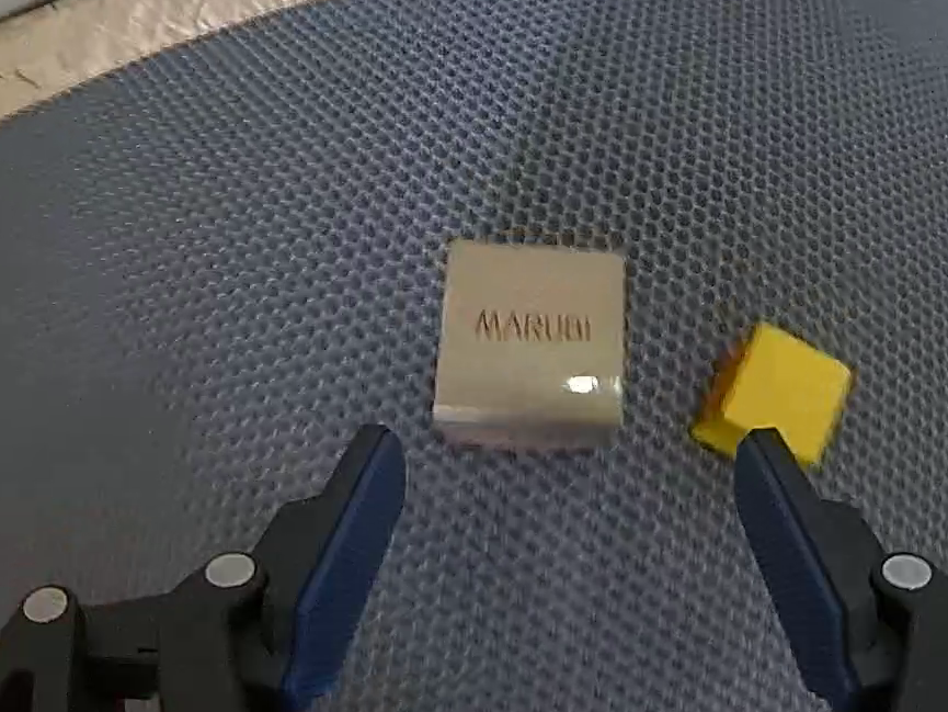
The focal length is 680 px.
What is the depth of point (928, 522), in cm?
18.6
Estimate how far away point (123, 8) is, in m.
0.236
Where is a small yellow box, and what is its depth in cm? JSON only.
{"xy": [783, 388], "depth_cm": 16.7}
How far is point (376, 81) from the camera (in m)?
0.230
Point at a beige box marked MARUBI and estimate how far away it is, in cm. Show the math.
Location: (530, 356)
Endpoints: (438, 341), (625, 356)
Size in the image = √((625 - 438)² + (356 - 341)²) = 188 px
True size ≈ 4.3 cm
Depth = focal length · true size / size in the image = 680 · 4.3 / 188 = 15.6 cm
